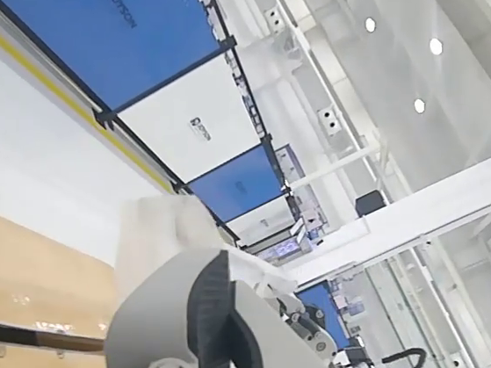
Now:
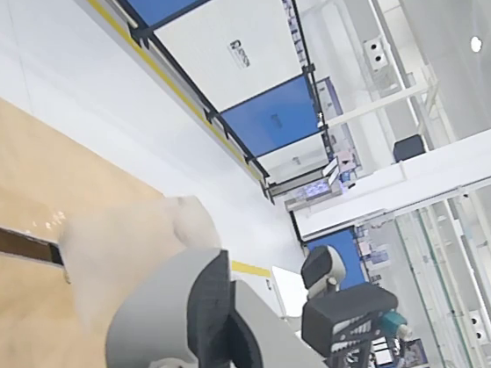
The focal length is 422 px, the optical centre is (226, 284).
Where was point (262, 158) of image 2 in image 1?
[231, 223]
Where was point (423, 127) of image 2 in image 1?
[381, 183]
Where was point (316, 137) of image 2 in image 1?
[281, 199]
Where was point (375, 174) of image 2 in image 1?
[341, 229]
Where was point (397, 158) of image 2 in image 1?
[360, 213]
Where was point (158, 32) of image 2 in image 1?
[121, 114]
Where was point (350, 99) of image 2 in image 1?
[310, 163]
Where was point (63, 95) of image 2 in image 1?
[31, 177]
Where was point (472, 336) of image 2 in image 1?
out of view
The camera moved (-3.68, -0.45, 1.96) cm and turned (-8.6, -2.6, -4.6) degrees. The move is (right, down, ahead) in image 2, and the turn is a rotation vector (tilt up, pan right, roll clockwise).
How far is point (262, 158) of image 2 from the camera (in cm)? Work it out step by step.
Match in image 1: (231, 223)
Lens distortion: small
With the camera's turn undone = (231, 223) rotated by (8.6, 2.6, 4.6) degrees = (258, 158)
Shift in x = 258 - 262 = -4 px, too small to triangulate
Depth by eye: about 560.8 cm
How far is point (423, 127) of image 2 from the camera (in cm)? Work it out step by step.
Match in image 1: (381, 183)
Lens distortion: small
With the camera's turn undone = (381, 183) rotated by (8.6, 2.6, 4.6) degrees = (422, 125)
Shift in y = 125 - 127 = -2 px, too small to triangulate
Depth by eye: about 615.4 cm
